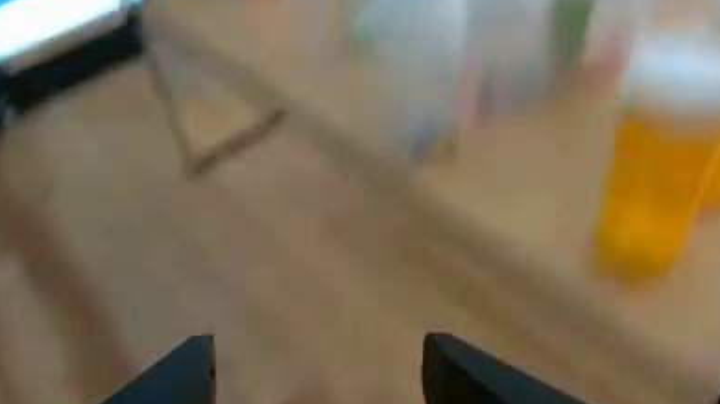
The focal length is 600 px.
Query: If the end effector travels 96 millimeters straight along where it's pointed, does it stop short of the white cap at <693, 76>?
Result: no
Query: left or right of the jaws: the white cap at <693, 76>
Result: right
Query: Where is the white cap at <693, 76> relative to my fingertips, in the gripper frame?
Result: 82 millimeters to the right, then 47 millimeters up, then 40 millimeters forward
